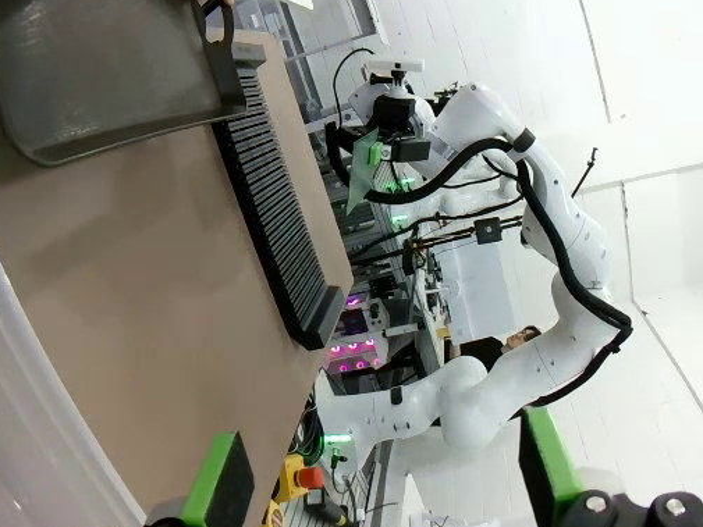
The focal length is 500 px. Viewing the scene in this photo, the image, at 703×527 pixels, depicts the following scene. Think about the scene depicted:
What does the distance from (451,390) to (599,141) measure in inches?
152.57

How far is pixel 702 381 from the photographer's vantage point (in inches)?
128.64

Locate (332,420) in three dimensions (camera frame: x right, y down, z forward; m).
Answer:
(-0.043, 0.333, 1.036)

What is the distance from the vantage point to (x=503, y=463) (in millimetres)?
3453

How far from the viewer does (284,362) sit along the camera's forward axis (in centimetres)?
72.1

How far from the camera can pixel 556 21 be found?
3674 millimetres

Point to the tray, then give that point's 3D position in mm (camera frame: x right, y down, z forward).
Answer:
[92,60], at (-248, -196, 413)

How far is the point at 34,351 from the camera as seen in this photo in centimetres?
21.1

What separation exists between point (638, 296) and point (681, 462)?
224.9cm

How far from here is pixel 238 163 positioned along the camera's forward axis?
68.6 cm

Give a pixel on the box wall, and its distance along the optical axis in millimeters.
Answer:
[7, 366], 215 millimeters

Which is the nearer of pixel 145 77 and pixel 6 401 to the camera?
pixel 6 401

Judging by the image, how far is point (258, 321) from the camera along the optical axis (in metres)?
0.673

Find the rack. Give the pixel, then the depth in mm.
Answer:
(273, 203), 766 mm

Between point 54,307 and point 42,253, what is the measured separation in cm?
4.3

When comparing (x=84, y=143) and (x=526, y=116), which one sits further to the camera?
(x=526, y=116)

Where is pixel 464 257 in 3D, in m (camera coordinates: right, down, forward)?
(0.616, -0.033, 2.713)

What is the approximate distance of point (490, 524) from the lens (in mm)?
1301

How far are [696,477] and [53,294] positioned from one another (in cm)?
357.1

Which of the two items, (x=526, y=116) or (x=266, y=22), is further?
(x=526, y=116)
